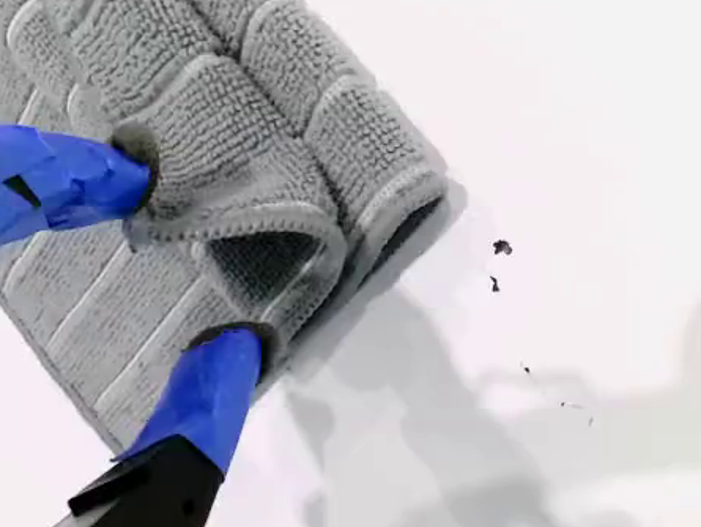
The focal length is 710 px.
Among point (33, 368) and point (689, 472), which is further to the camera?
point (33, 368)

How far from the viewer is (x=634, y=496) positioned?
0.532ft

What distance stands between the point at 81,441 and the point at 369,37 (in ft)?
0.529

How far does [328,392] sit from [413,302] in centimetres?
3.6

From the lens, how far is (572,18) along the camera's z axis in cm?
14.9

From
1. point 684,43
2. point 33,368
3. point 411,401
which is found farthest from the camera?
point 33,368

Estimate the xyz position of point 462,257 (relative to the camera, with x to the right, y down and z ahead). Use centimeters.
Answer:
(2.6, -0.1, 16.9)

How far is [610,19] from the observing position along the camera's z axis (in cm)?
14.7

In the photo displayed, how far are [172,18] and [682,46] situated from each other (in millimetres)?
100

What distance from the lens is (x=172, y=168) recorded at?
0.132 meters

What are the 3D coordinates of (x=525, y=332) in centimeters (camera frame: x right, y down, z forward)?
(4.0, 1.6, 16.6)

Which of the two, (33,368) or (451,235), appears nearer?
(451,235)

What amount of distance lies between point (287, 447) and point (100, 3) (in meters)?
0.123

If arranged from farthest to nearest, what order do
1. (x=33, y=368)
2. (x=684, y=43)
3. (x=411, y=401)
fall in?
(x=33, y=368), (x=411, y=401), (x=684, y=43)

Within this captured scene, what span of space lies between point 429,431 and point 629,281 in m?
0.060

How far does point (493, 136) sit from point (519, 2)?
2.8cm

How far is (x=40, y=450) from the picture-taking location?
24.5 centimetres

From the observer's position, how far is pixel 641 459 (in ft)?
0.526

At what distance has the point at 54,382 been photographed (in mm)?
233

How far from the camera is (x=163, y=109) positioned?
0.439 ft

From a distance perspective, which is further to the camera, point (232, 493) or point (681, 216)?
point (232, 493)

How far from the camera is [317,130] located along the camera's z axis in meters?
0.136

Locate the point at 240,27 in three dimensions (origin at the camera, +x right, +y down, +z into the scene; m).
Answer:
(-0.022, -0.046, 0.139)
